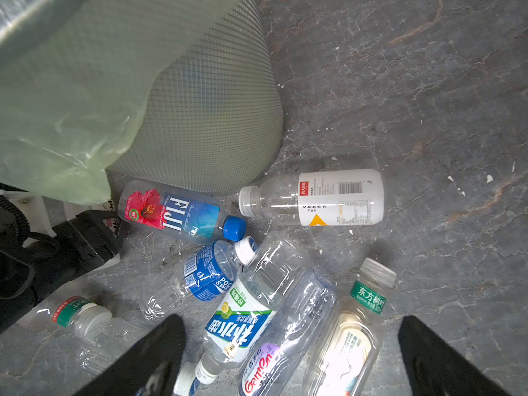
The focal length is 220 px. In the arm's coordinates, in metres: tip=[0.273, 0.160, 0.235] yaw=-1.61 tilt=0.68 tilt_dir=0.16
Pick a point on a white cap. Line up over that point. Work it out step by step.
White cap: at (382, 274)
Where the gripper would land: (322, 270)
Offset right in the picture ≈ 0.074 m
Offset up in the picture ≈ 0.002 m
Picture right, in the arm's axes = (cos(yaw), sin(yaw)) = (cos(-1.61), sin(-1.61)) = (-0.039, -0.999)
Picture up, in the arm's axes = (-sin(yaw), cos(yaw)) = (0.999, -0.039)
Move = offset right * picture right + offset up * picture up = 0.074 * (-0.039, -0.999) + 0.002 * (0.999, -0.039) = (-0.001, -0.074) m
New position = tip + move = (0.273, 0.160) + (-0.001, -0.074) = (0.272, 0.086) m
Distance to move = sqrt((-0.001)^2 + (-0.074)^2) = 0.074 m
Lined up before the move (within 0.02 m)? 0.074 >= 0.02, so no
